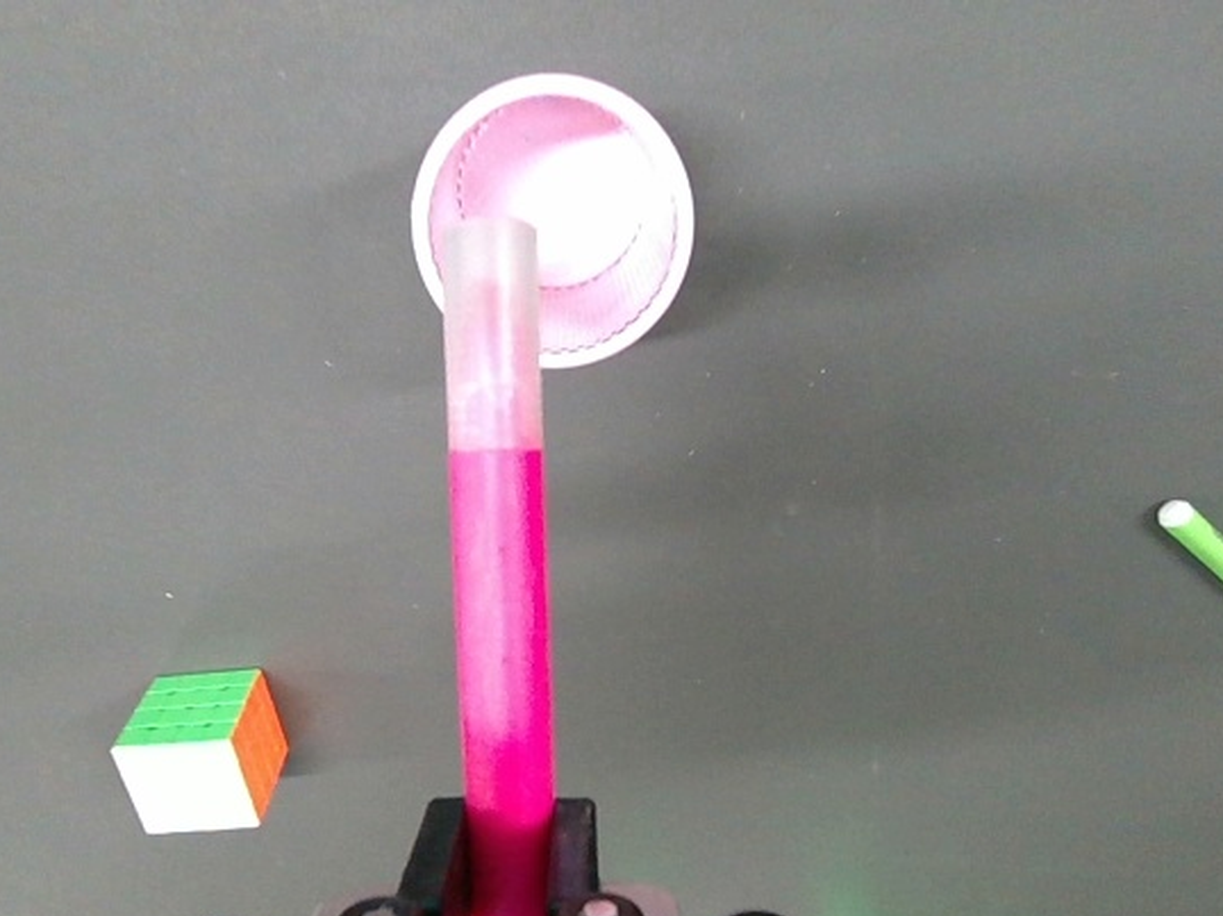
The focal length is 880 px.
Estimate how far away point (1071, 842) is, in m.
0.557
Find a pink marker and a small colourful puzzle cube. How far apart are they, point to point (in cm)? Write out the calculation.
Pink marker: at (494, 294), depth ≈ 13.7 cm
Small colourful puzzle cube: at (201, 751), depth ≈ 43.3 cm
Gap in the image plane ≈ 21.9 cm
Depth gap = 43.3 − 13.7 = 29.6 cm
Distance = √(gap in the image plane² + depth gap²) = √(21.9² + 29.6²) = 36.8 cm
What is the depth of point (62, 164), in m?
0.355
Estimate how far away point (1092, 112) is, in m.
0.355
